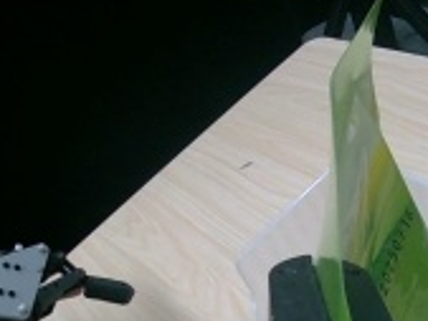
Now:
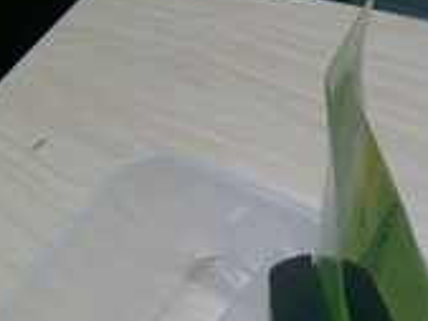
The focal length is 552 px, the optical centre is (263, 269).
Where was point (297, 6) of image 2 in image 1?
out of view
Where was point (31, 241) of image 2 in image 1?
[238, 231]
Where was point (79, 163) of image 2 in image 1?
[278, 179]
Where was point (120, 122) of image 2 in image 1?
[311, 152]
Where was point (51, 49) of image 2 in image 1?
[257, 98]
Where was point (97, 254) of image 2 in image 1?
[306, 228]
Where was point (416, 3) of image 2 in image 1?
out of view
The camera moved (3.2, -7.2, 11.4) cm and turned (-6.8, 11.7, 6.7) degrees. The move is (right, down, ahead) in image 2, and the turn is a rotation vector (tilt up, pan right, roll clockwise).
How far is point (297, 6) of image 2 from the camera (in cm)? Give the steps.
Same point in image 1: out of view, so can't triangulate
Depth ≈ 45.6 cm
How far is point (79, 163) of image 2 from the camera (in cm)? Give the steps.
Same point in image 1: (278, 179)
Lens distortion: small
Without the rotation = (278, 179) rotated by (6.8, -11.7, -6.7) degrees = (148, 113)
Shift in x = 148 - 79 = 69 px
Pixels from centre = 148 - 263 = -115 px
Depth = (focal length × move right - pixels from centre × move ahead) / shift = (552 × 3.2 - (-115) × 11.4) / 69 = (1766.4 - (-1311)) / 69 = 3077.4 / 69 = 44.6 cm
